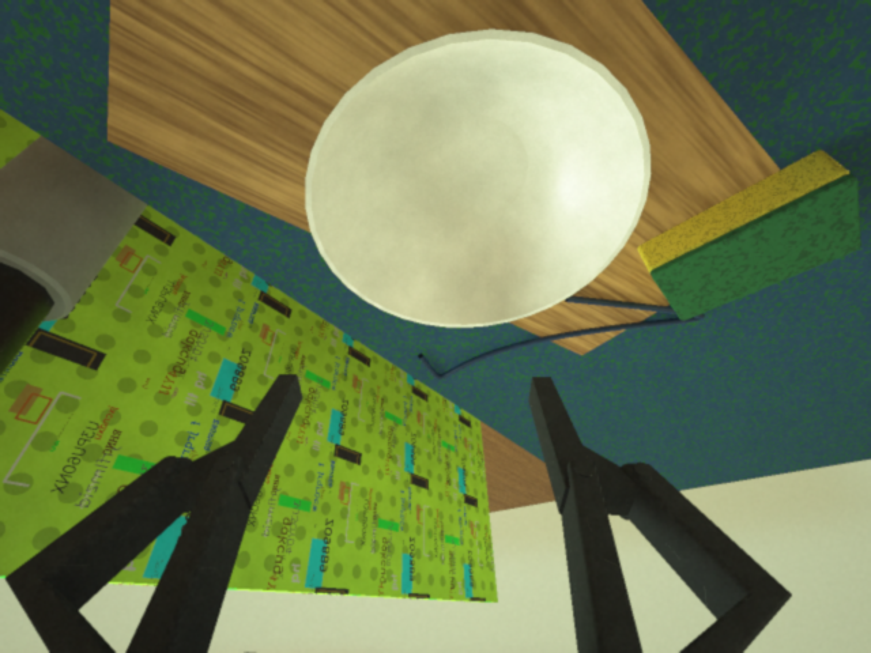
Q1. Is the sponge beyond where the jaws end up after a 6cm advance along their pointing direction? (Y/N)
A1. Y.

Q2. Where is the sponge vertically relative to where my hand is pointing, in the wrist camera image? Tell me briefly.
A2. Around 1cm up, I think.

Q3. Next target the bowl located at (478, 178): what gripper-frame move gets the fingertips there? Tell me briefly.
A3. Looks like 3cm to the right, 4cm up and 15cm forward.

